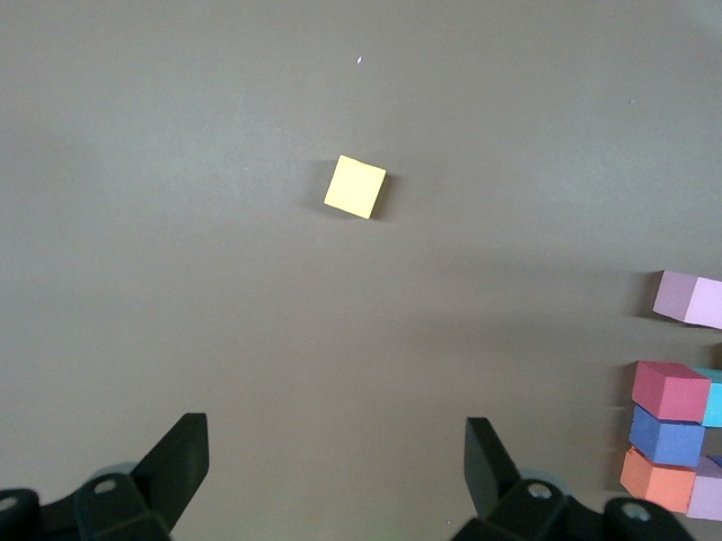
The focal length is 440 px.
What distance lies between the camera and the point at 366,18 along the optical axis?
56.0cm

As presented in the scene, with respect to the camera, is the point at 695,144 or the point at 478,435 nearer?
the point at 478,435

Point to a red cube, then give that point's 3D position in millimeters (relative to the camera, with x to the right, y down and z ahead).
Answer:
(669,390), at (403, 152, 572)

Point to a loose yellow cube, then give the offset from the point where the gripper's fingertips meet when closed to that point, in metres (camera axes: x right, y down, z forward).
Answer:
(355, 187), offset (0.000, -0.170, 0.373)

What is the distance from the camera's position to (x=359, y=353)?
63.3cm

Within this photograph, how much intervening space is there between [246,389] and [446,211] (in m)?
0.387

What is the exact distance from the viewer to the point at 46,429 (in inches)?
26.07

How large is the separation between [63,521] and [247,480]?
63.4 cm

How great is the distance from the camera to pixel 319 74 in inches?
22.55

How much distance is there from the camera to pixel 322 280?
2.023 ft

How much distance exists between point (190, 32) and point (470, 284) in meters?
0.505

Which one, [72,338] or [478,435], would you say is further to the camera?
[72,338]

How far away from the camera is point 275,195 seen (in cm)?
59.9

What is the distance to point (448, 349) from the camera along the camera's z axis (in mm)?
629

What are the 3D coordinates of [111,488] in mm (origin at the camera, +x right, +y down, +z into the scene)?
(-62, 52, 105)

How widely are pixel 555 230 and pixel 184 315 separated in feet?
1.760

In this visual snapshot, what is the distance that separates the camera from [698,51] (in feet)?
1.833

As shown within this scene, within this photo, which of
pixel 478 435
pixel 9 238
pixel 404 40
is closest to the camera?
pixel 478 435

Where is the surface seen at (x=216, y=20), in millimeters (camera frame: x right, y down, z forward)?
(-194, -332, 565)
